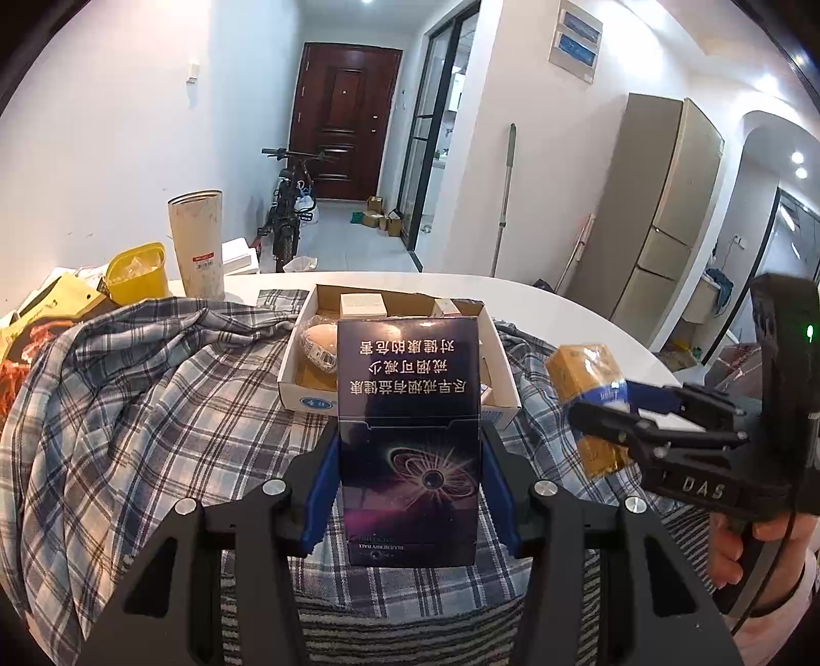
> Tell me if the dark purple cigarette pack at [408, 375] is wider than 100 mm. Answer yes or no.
no
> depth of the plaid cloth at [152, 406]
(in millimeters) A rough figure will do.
244
